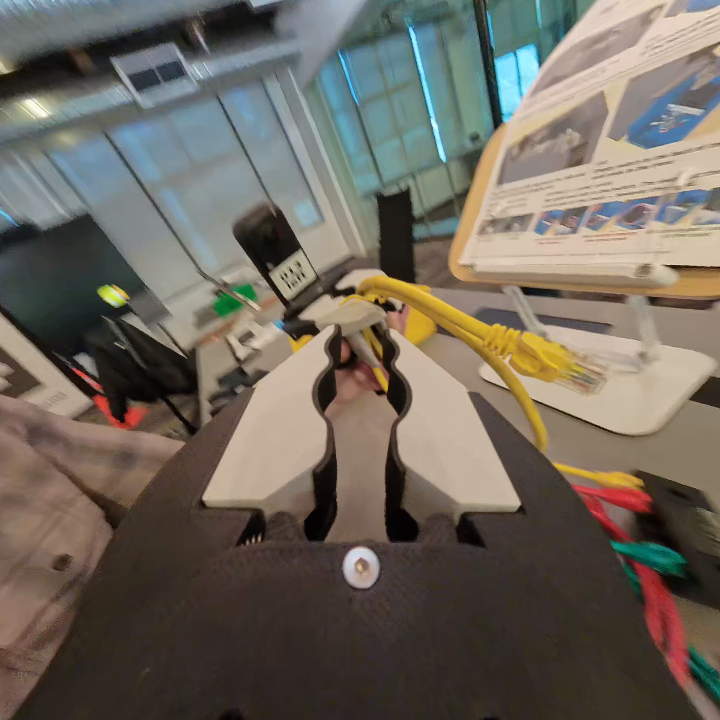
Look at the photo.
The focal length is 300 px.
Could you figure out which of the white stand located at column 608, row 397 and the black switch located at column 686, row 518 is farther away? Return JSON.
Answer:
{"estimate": "white stand"}
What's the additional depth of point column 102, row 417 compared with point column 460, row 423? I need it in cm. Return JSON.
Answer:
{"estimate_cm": 308}
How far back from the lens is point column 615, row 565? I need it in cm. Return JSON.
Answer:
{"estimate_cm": 5}
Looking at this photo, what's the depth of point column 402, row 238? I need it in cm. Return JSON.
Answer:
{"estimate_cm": 130}
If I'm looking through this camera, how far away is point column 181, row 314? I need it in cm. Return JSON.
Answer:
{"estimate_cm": 469}
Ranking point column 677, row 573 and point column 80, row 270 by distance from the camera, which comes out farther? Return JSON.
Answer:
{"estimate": "point column 80, row 270"}
